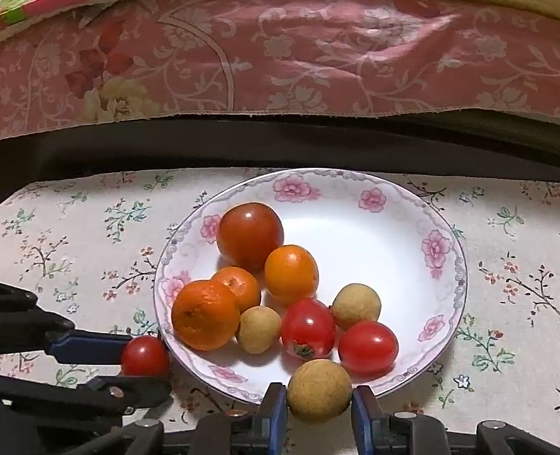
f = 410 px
Query: Give a pixel on a brown longan, and its distance along the optical axis in centimetres.
Result: x=319, y=390, 13.1 cm
Query: How far away does the point at x=454, y=196 sit from the point where this was shot?
Result: 29.9 cm
Query: At which pixel can you see a red cherry tomato, and how far away, in centimetres?
Result: x=143, y=356, 19.3 cm
